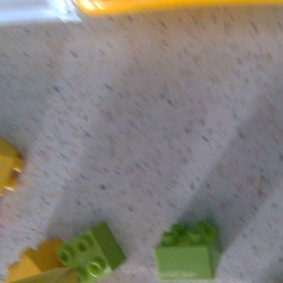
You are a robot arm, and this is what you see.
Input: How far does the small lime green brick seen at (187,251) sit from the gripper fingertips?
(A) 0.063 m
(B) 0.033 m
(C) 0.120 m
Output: (A)
